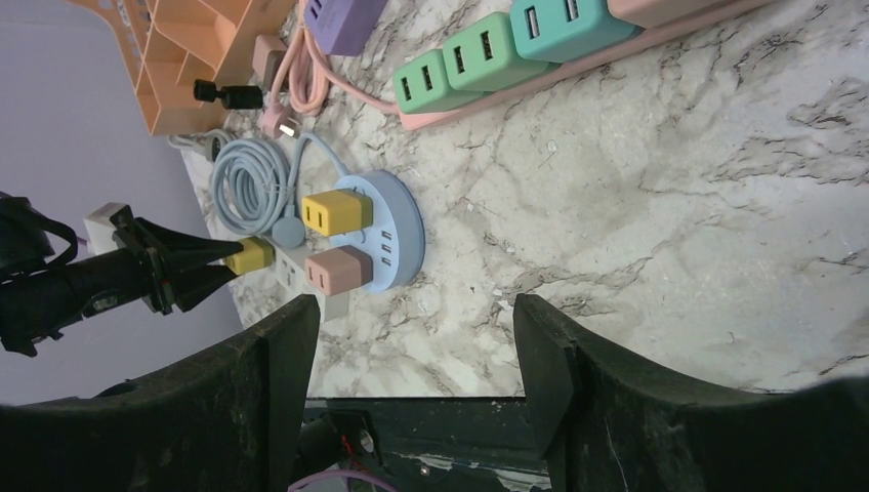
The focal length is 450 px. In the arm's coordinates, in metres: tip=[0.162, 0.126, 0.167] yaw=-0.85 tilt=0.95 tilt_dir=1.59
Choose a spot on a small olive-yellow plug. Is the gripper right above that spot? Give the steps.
Small olive-yellow plug: at (254, 258)
Spot straight below the gripper: (625, 219)
Error right in the image ≈ -0.391 m
Error up in the image ≈ -0.108 m
Image right, in the arm's axes = (cos(yaw), sin(yaw)) = (cos(-0.85), sin(-0.85)) = (0.660, -0.751)
Image up, in the arm's axes = (-sin(yaw), cos(yaw)) = (0.751, 0.660)
Move = error right × image right + error up × image up = -0.391 × (0.660, -0.751) + (-0.108) × (0.751, 0.660) = (-0.339, 0.222) m
Target = tip + move = (0.162, 0.126) + (-0.339, 0.222) = (-0.177, 0.348) m
Distance to move = √((-0.339)² + 0.222²) = 0.405 m
Lined up (within 0.02 m)? 0.405 ≥ 0.02, so no
